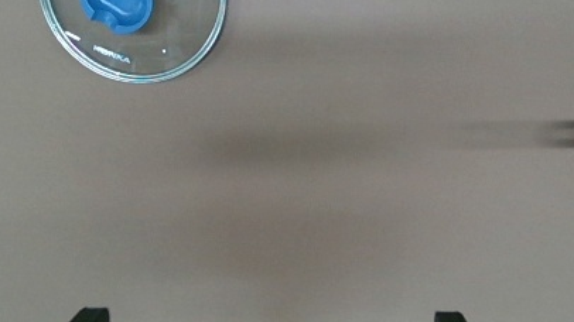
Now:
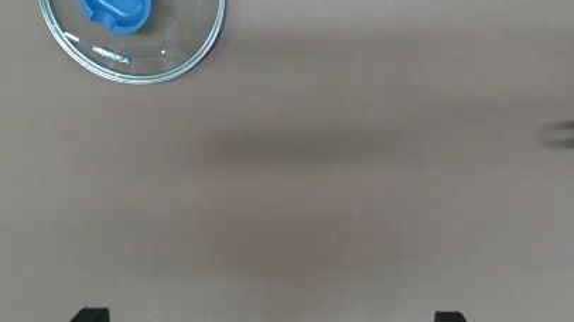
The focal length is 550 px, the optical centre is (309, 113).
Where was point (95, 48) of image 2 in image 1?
[96, 47]
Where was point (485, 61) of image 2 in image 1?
[486, 61]
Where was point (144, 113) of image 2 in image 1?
[145, 113]
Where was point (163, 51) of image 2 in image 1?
[164, 50]
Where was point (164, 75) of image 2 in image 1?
[165, 74]
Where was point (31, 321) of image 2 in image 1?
[32, 320]
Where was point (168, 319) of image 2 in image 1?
[169, 319]
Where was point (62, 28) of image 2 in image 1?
[63, 27]
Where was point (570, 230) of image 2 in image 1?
[571, 230]
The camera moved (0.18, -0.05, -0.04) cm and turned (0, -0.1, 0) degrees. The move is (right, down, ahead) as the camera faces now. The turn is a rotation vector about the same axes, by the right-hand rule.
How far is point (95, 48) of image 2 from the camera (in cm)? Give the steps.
In image 1: (96, 47)
Lens distortion: small
Corrected for the turn = (96, 47) rotated by (0, 0.1, 0) degrees = (97, 47)
Shift in x = 97 - 95 = 2 px, too small to triangulate
Estimated depth ~ 52.0 cm
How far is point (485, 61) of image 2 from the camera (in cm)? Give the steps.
In image 1: (486, 61)
Lens distortion: small
Corrected for the turn = (486, 61) rotated by (0, 0.1, 0) degrees = (487, 61)
Shift in x = 487 - 485 = 2 px, too small to triangulate
Estimated depth ~ 53.2 cm
